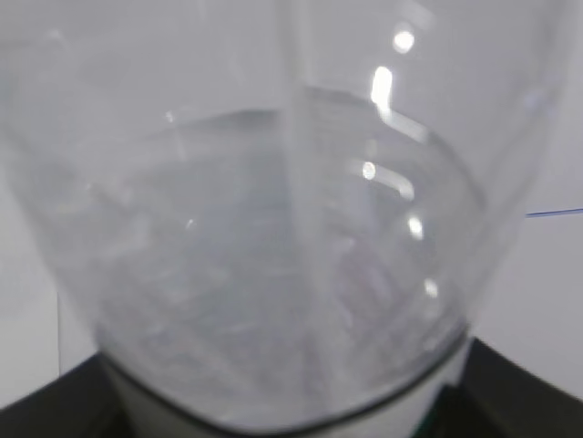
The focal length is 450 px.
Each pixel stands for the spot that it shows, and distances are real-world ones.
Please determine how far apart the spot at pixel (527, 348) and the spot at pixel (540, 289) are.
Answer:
3.3 centimetres
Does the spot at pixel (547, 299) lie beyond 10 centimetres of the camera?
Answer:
Yes
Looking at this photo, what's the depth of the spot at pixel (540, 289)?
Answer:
25.1 centimetres
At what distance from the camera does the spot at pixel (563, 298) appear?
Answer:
24.5 centimetres
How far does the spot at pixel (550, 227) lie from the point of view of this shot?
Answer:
26.3 centimetres
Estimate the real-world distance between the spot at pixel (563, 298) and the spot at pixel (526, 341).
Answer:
3.1 centimetres
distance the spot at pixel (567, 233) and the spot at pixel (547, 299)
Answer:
4.2 centimetres
